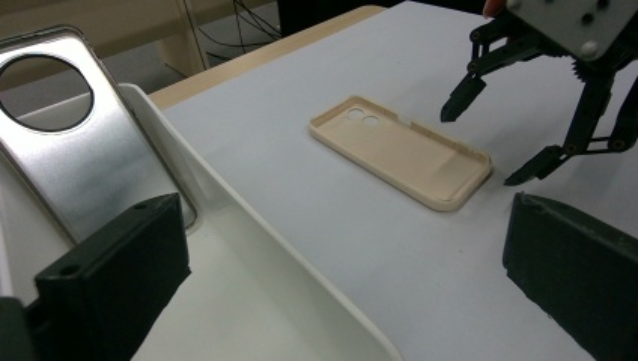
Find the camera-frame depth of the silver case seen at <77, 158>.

Approx. 9.0 in

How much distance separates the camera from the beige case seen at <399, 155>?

Approx. 12.3 in

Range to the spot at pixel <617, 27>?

Approx. 6.1 in

